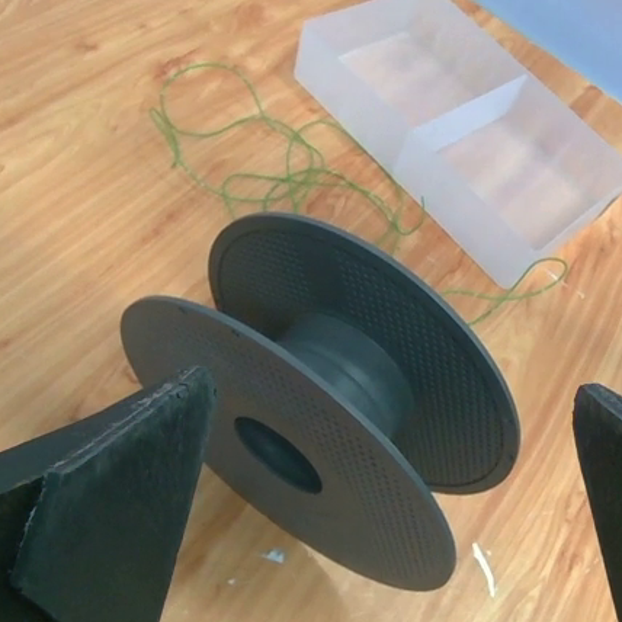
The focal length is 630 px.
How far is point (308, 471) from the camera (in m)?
0.308
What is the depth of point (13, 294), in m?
0.410
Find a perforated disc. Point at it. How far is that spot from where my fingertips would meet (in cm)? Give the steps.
Where the fingertips would meet: pixel (391, 389), depth ≈ 14.9 cm
Perforated disc: pixel (291, 268), depth ≈ 30.4 cm
Forward = object depth - fingertip depth = 30.4 - 14.9 = 15.5 cm
Right of the fingertips ≈ -4.9 cm
Down from the fingertips ≈ -3.9 cm
Straight-line distance = √(forward² + right² + down²) = √(15.5² + (-4.9)² + (-3.9)²) = 16.7 cm
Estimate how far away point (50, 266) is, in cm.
42.7
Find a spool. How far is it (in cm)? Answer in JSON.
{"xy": [364, 422], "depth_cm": 22.6}
